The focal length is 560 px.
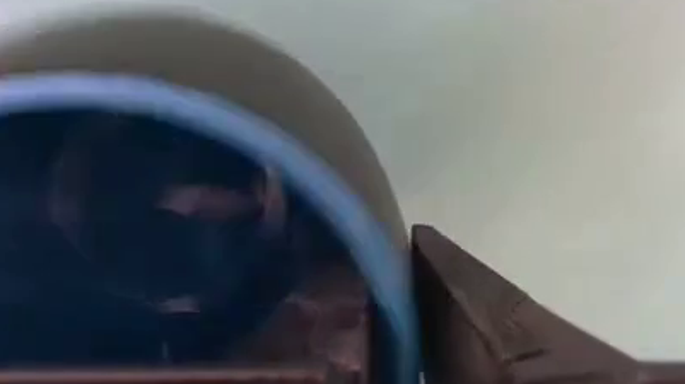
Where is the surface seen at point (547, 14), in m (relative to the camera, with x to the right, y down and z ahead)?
(0.058, -0.050, 0.153)

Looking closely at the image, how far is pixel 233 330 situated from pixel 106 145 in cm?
5.4

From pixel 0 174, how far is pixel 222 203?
49 millimetres

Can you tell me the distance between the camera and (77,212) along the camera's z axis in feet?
0.439

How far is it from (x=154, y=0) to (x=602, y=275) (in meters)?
0.165

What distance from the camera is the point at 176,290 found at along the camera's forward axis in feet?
0.466

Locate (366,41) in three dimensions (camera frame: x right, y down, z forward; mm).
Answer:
(7, -45, 164)

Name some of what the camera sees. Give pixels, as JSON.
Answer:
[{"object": "dark blue mug", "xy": [132, 111]}]

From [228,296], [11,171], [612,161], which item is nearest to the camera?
[11,171]

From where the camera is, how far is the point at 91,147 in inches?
5.13

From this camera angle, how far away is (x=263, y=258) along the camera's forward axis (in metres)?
0.142

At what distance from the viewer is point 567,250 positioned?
6.81 inches

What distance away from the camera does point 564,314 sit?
18.0cm

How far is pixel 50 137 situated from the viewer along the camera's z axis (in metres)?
0.125

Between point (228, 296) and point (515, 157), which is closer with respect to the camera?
point (228, 296)

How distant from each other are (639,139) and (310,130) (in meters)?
0.124

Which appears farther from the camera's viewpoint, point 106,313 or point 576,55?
point 576,55

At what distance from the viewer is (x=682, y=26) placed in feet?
0.485
